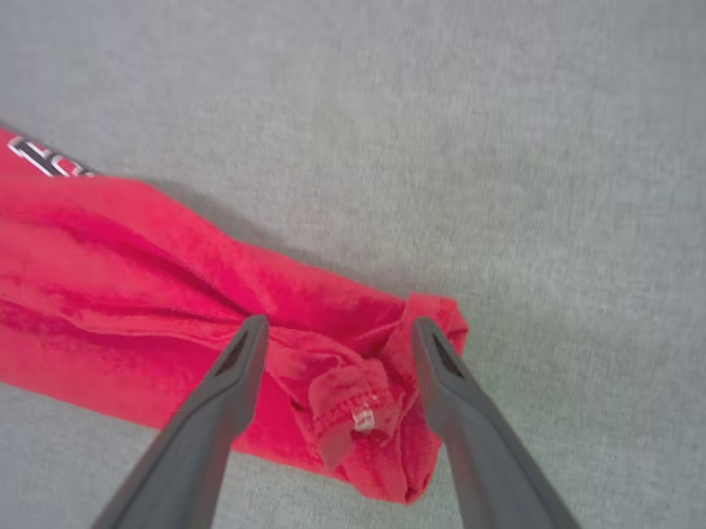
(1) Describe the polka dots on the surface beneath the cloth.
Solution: There are no polka dots; it's plain grey.
(2) Of the point seen at (351, 397) and the spot at pixel (164, 228), which lies nearer to the camera?
Solution: the point seen at (351, 397)
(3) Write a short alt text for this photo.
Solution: A rumpled red garment or cloth lies on a grey fabric surface between two gripper fingers.
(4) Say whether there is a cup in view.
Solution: No, there's no cup.
